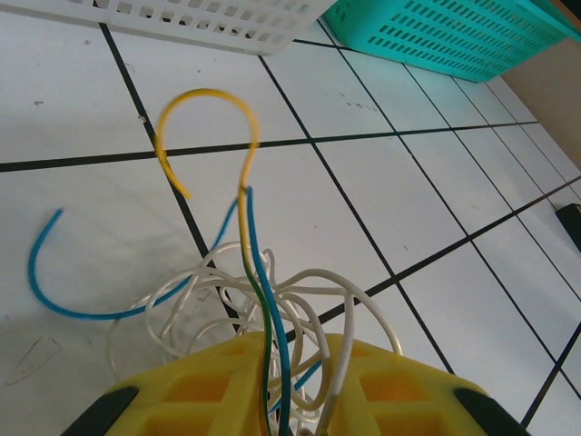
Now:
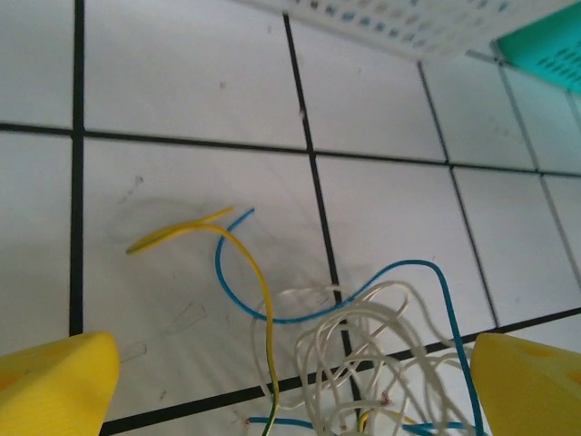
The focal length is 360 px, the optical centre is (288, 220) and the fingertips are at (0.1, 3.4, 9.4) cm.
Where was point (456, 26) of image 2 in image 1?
[275, 11]
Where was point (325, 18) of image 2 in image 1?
[145, 23]
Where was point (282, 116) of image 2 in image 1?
[119, 124]
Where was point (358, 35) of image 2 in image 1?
[187, 37]
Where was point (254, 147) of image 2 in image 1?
[90, 160]
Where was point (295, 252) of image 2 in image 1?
[158, 257]
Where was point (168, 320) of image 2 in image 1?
[6, 370]
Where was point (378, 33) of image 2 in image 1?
[204, 29]
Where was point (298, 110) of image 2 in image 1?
[136, 115]
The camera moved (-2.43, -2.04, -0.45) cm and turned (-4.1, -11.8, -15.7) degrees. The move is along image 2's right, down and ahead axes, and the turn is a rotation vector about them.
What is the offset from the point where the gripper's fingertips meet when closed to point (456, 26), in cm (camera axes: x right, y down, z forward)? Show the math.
In image 1: (275, 11)
Lens distortion: small
With the camera's turn undone = (275, 11) rotated by (4.1, 11.8, 15.7) degrees = (416, -17)
Shift in y = -17 - 26 = -43 px
Pixels from centre = -17 - 220 = -237 px
Depth = (focal length · move down - pixels from centre · move ahead) / shift = (360 · (-2.04) - (-237) · (-0.45)) / (-43) = (-734.4 - 106.65) / (-43) = -841.05 / (-43) = 19.6 cm
Right of the camera = (x - centre x) · depth / focal length = (456 - 288) · 19.6 / 360 = 9.1 cm
Down from the camera = (y - centre y) · depth / focal length = (26 - 220) · 19.6 / 360 = -10.6 cm
From the fingertips = (right, down, depth) - fingertips = (9.1, -10.6, 19.6) - (0.1, 3.4, 9.4) = (9.0, -14.0, 10.2) cm
If I closed now, would that point be between the fingertips? no
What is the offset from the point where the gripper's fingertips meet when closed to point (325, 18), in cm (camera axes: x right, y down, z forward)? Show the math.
In image 1: (145, 23)
Lens distortion: small
With the camera's turn undone = (145, 23) rotated by (4.1, 11.8, 15.7) degrees = (281, -24)
Shift in x = 281 - 325 = -44 px
Pixels from centre = 281 - 288 = -7 px
Depth = (focal length · move right - pixels from centre · move ahead) / shift = (360 · (-2.43) - (-7) · (-0.45)) / (-44) = (-874.8 - 3.15) / (-44) = -877.95 / (-44) = 20.0 cm
Right of the camera = (x - centre x) · depth / focal length = (325 - 288) · 20.0 / 360 = 2.1 cm
Down from the camera = (y - centre y) · depth / focal length = (18 - 220) · 20.0 / 360 = -11.2 cm
From the fingertips = (right, down, depth) - fingertips = (2.1, -11.2, 20.0) - (0.1, 3.4, 9.4) = (2.0, -14.6, 10.6) cm
If I closed now, would that point be between the fingertips? no
